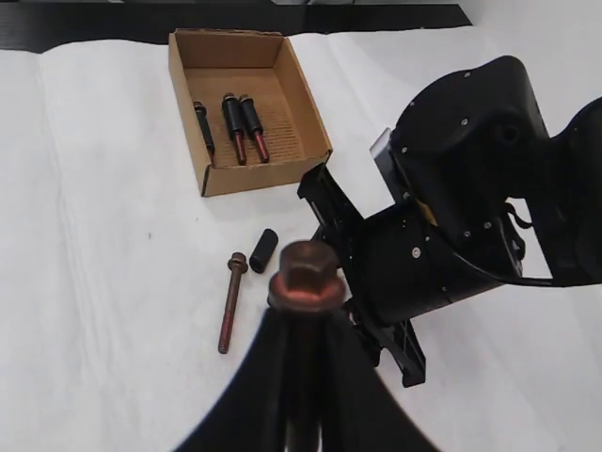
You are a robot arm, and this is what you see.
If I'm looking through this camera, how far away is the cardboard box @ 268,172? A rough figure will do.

Approx. 413 millimeters.

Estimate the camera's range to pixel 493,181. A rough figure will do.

Approx. 237 millimeters.

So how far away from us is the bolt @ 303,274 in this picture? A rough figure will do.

Approx. 98 millimeters.

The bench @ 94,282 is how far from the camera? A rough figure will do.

Approx. 339 millimeters.

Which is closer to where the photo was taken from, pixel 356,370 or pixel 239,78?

Pixel 356,370.

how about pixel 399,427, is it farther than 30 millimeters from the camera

Yep.

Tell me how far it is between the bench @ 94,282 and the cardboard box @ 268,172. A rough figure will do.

Approx. 165 millimeters.

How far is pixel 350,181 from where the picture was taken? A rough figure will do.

Approx. 476 millimeters.

